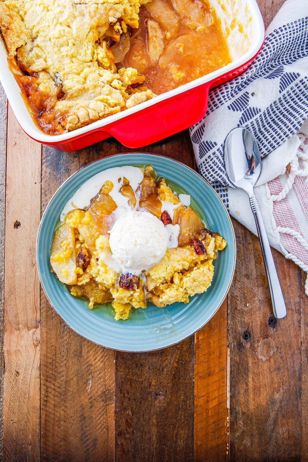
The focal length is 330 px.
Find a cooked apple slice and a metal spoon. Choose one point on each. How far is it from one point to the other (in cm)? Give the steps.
Cooked apple slice: pixel (64, 255), depth ≈ 32.4 cm
Metal spoon: pixel (245, 181), depth ≈ 34.8 cm
Difference across the image ≈ 20.2 cm
Depth difference = 34.8 − 32.4 = 2.4 cm
Straight-line distance = √(difference across the image² + depth difference²) = √(20.2² + 2.4²) = 20.3 cm
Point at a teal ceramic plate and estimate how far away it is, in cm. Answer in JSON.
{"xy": [151, 317], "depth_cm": 34.4}
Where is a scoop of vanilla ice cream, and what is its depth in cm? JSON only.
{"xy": [138, 241], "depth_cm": 30.8}
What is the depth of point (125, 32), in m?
0.319
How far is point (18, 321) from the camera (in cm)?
36.3
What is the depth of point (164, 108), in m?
0.286
